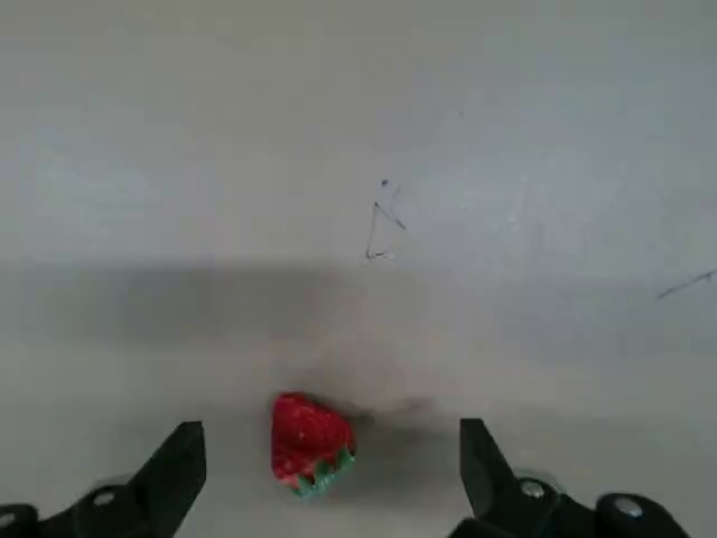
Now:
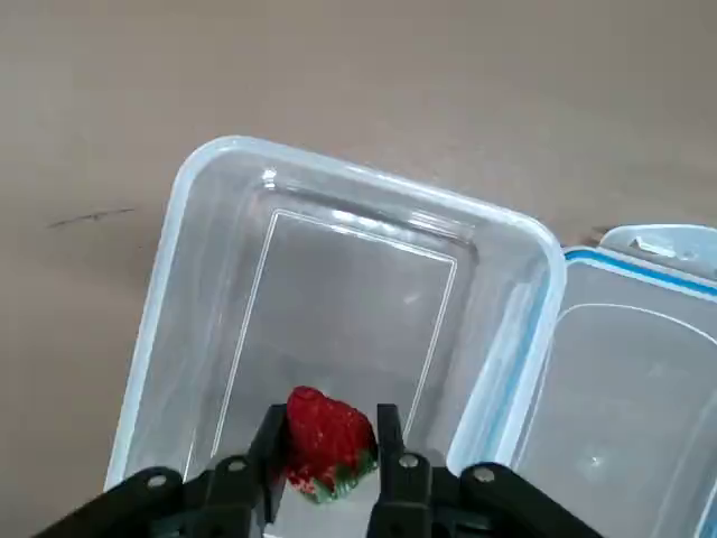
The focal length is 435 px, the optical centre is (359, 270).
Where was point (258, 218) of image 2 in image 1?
out of view
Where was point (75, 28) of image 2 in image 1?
[682, 68]
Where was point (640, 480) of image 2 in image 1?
out of view
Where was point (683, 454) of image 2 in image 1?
out of view
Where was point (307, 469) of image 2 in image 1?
moved
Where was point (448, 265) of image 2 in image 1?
out of view
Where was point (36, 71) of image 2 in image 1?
[641, 125]
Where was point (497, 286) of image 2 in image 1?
out of view
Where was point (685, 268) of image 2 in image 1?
out of view
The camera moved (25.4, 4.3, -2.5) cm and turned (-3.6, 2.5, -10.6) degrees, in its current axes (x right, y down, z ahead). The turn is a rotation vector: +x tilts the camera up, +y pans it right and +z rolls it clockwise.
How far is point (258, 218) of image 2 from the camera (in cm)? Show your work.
Same point in image 1: out of view, so can't triangulate
Estimated depth ≈ 19.9 cm
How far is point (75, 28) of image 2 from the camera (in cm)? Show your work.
Same point in image 1: (682, 68)
Lens distortion: small
With the camera's turn undone = (682, 68) rotated by (3.6, -2.5, 10.6) degrees = (695, 103)
Disparity in x = 695 - 75 = 620 px
Pixels from centre = 695 - 359 = 336 px
Depth = (focal length * move right - pixels from centre * move ahead) / disparity = (435 * 25.4 - 336 * (-2.5)) / 620 = (11049 - (-840)) / 620 = 11889 / 620 = 19.2 cm
